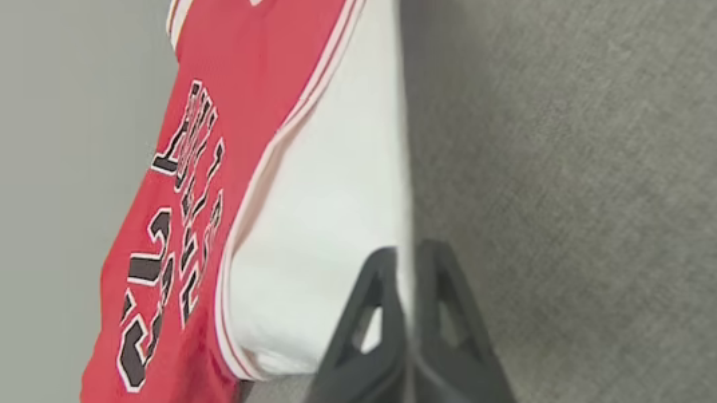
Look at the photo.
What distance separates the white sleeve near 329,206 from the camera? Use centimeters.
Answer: About 16.5cm
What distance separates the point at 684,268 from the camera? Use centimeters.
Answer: About 10.7cm
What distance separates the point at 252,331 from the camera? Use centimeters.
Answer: About 18.3cm
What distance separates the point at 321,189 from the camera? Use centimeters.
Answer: About 17.0cm
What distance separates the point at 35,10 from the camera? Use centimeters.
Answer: About 62.7cm
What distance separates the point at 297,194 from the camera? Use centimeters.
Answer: About 17.9cm
